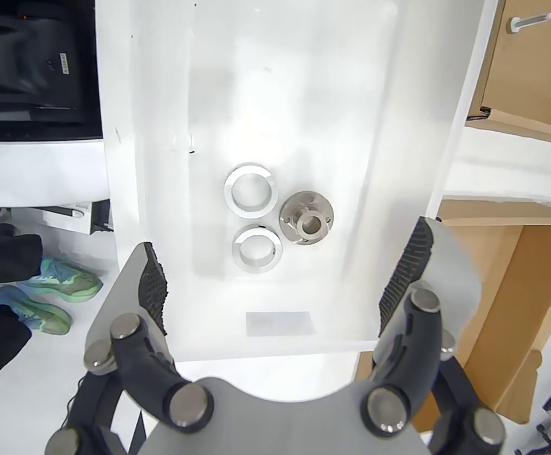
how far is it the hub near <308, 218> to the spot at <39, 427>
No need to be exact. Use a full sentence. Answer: Measured point to point, the hub near <308, 218> and the spot at <39, 427> are 192 centimeters apart.
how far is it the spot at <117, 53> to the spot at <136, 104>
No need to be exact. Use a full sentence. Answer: Measured point to point, the spot at <117, 53> and the spot at <136, 104> are 4 centimeters apart.
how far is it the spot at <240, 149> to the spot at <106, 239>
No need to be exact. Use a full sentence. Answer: Measured point to point, the spot at <240, 149> and the spot at <106, 239> are 93 centimeters apart.
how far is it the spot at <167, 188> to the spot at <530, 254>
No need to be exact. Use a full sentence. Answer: Measured point to point, the spot at <167, 188> and the spot at <530, 254> are 44 centimeters apart.
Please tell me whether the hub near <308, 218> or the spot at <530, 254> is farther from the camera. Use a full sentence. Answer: Of the hub near <308, 218> and the spot at <530, 254>, the one farther from the camera is the spot at <530, 254>.
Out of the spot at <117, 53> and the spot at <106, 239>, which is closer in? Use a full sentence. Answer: Between the spot at <117, 53> and the spot at <106, 239>, the one more in the foreground is the spot at <117, 53>.
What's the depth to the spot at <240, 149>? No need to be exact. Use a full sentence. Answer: Along the camera's viewing axis, the spot at <240, 149> is 24 centimeters out.
